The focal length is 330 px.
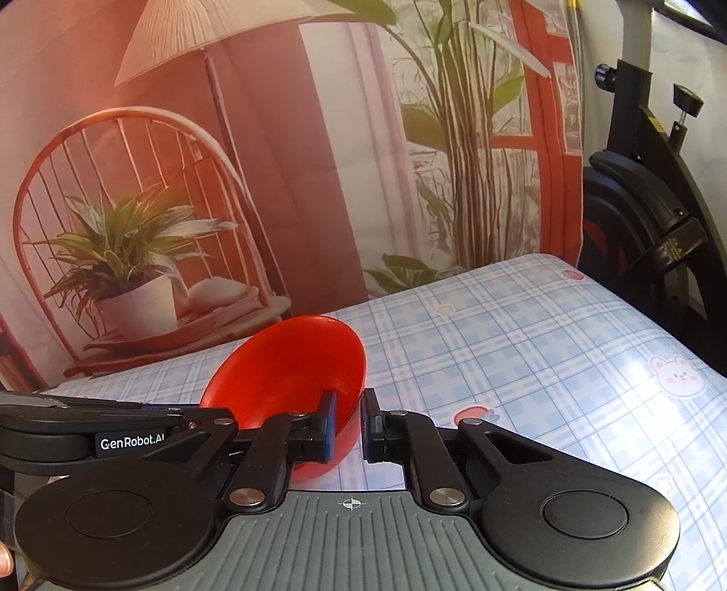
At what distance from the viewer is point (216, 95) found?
307 mm

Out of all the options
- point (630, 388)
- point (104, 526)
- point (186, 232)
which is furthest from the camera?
point (186, 232)

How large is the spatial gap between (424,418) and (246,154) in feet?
1.224

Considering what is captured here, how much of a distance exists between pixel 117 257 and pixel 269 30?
13.91 inches

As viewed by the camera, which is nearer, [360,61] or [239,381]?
[239,381]

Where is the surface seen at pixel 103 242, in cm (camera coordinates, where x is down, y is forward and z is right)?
(-10.3, 37.5, -33.9)

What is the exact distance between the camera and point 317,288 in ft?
1.602

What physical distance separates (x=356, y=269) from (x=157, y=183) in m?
0.295

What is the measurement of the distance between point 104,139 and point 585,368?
0.559 metres

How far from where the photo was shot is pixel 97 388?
35.7 centimetres

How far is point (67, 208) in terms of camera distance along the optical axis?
33.1 cm

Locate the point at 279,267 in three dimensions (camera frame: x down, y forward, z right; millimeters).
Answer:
(-68, 460, -95)

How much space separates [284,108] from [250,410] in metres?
0.328

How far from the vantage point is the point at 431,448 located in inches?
3.00

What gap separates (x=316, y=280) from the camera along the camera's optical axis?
480 millimetres

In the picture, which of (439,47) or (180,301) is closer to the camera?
(439,47)

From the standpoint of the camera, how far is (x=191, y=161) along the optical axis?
34.7 cm

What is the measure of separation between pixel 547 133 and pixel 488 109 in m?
0.110

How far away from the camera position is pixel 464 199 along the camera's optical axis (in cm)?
43.1

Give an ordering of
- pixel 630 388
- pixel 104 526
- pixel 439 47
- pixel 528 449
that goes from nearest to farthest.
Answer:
pixel 104 526 < pixel 528 449 < pixel 630 388 < pixel 439 47

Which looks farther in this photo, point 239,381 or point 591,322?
point 591,322

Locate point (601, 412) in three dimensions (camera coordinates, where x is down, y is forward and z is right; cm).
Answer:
(6.7, 18.4, 17.8)

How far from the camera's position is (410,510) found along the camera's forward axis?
0.053 m
